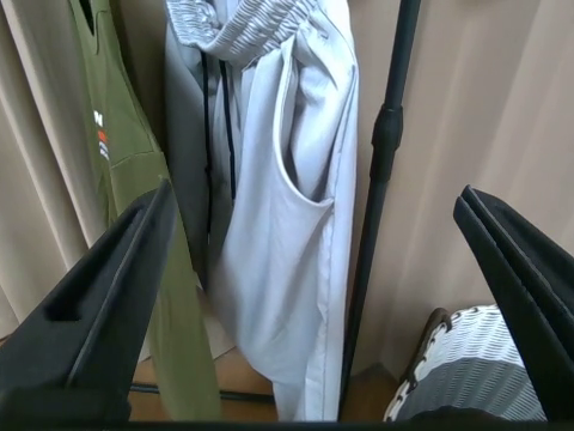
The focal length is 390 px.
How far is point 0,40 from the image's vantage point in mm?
558

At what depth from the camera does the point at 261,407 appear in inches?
37.65

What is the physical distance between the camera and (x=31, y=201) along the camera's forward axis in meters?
0.738

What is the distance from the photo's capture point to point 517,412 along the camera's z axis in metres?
0.789

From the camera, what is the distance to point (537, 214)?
2.315 ft
